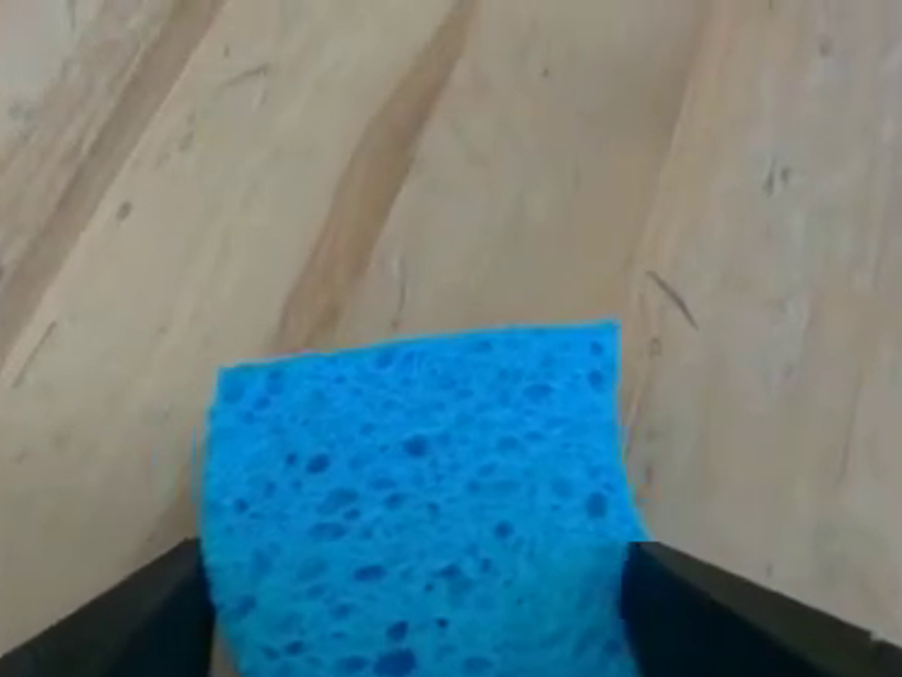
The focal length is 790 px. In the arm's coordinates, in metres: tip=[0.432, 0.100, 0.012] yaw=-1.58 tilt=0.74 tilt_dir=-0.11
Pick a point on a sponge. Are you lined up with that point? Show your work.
Sponge: pixel (424, 557)
Spot straight below the gripper: (430, 570)
Offset right in the image ≈ -0.003 m
Offset up in the image ≈ 0.000 m
Image right, in the arm's axes = (cos(yaw), sin(yaw)) = (cos(-1.58), sin(-1.58)) = (-0.009, -1.000)
Image up, in the arm's axes = (-sin(yaw), cos(yaw)) = (1.000, -0.009)
Move = offset right × image right + offset up × image up = -0.003 × (-0.009, -1.000) + 0.000 × (1.000, -0.009) = (0.000, 0.003) m
Goal = tip + move = (0.432, 0.100) + (0.000, 0.003) = (0.432, 0.103) m
Distance to move = √(0.000² + 0.003²) = 0.003 m
Lined up (within 0.02 m)? 0.003 < 0.02, so yes
